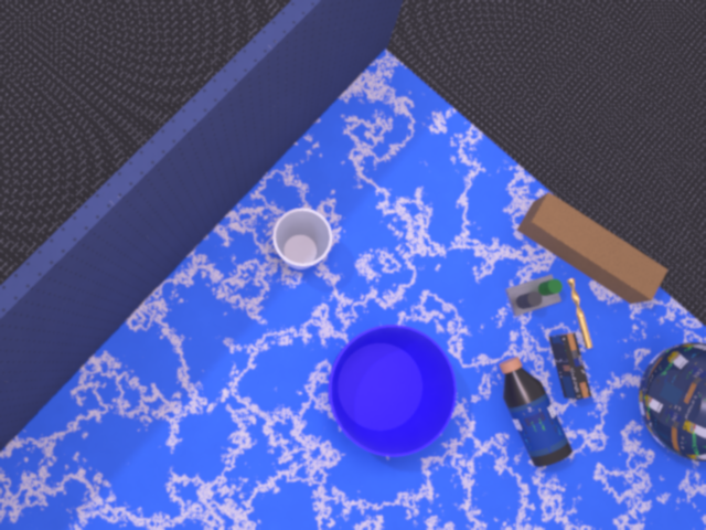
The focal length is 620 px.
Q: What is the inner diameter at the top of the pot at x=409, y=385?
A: 15.8 cm.
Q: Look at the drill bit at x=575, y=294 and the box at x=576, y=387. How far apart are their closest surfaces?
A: 2.9 cm.
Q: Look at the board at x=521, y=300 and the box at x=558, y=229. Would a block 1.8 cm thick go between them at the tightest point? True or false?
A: True.
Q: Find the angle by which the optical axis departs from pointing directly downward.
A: 11 degrees.
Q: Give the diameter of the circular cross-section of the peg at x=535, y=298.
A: 2.2 cm.
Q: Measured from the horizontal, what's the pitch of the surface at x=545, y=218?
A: 0 degrees.
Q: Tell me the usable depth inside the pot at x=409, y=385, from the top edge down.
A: 10.3 cm.
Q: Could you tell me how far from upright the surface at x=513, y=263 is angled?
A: 90 degrees.
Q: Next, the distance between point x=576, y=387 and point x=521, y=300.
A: 14.1 cm.
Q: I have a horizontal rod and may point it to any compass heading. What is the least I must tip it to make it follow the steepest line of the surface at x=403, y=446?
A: 84 degrees.
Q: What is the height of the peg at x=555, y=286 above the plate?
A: 3.6 cm.
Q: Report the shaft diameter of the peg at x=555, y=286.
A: 2.2 cm.
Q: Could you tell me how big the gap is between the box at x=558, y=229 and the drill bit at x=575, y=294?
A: 1.7 cm.
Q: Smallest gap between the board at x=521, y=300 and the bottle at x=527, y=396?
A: 6.2 cm.
